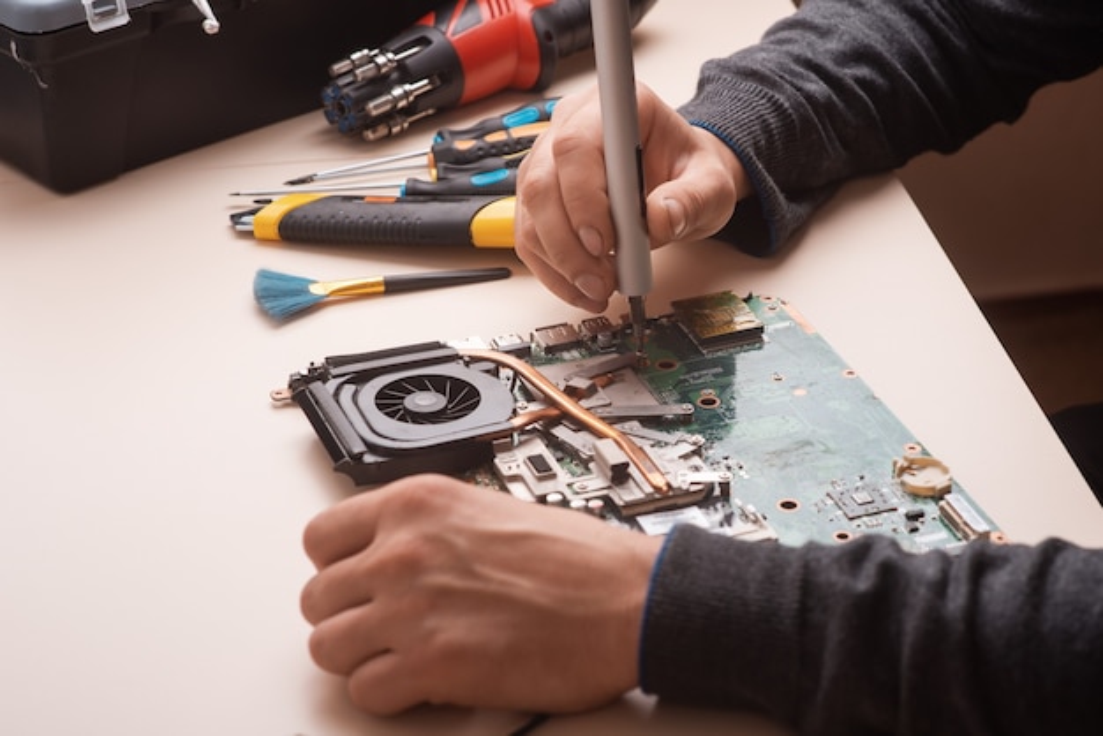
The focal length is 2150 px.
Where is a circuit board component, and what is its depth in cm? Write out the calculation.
Location: (649, 425)
Opposite edges: (279, 393), (992, 525)
Span in pixels = √((992 - 279)² + (525 - 393)²) = 725 px
Physical span ≈ 26.0 cm
Depth = focal length × physical span / span in pixels = 2150 × 26.0 / 725 = 77.1 cm
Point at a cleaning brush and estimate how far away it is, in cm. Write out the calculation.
Location: (316, 293)
Opposite edges: (254, 296), (510, 273)
Span in pixels = √((510 - 254)² + (296 - 273)²) = 257 px
Physical span ≈ 10.4 cm
Depth = focal length × physical span / span in pixels = 2150 × 10.4 / 257 = 87.0 cm
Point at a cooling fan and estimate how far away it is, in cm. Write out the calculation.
Location: (404, 411)
Opposite edges: (291, 397), (513, 414)
Span in pixels = √((513 - 291)² + (414 - 397)²) = 223 px
Physical span ≈ 8.0 cm
Depth = focal length × physical span / span in pixels = 2150 × 8.0 / 223 = 77.1 cm
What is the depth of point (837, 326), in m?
0.834
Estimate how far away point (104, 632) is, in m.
0.705
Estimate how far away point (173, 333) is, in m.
0.853
